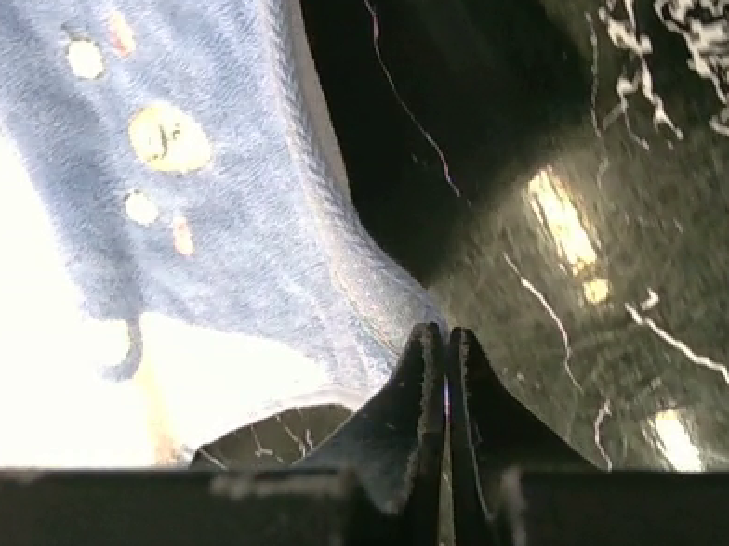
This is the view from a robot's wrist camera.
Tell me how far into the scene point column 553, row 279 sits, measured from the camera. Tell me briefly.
From where the picture was taken, point column 553, row 279 is about 8.3 in away.
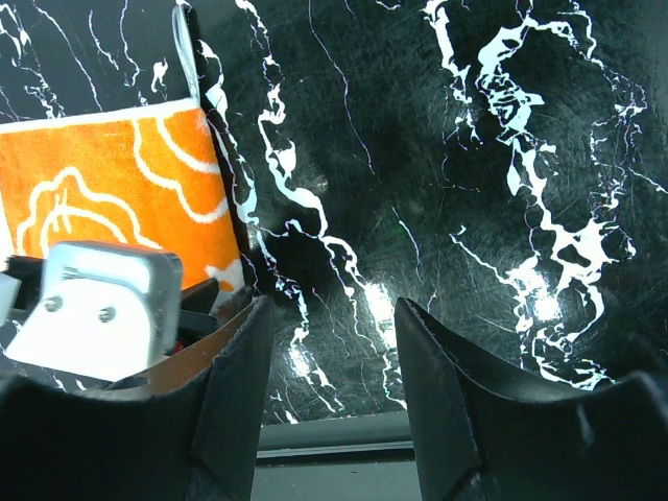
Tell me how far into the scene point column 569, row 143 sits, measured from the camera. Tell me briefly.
From where the picture was taken, point column 569, row 143 is about 8.3 in away.
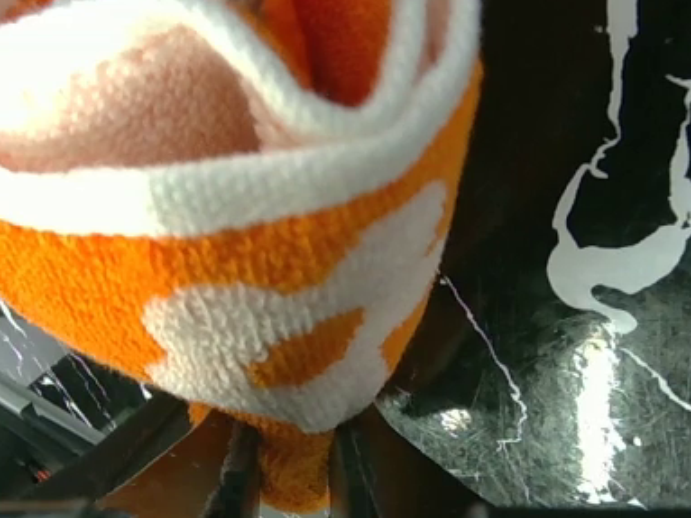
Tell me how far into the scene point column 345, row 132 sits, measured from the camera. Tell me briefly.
From where the picture was taken, point column 345, row 132 is about 2.9 in away.
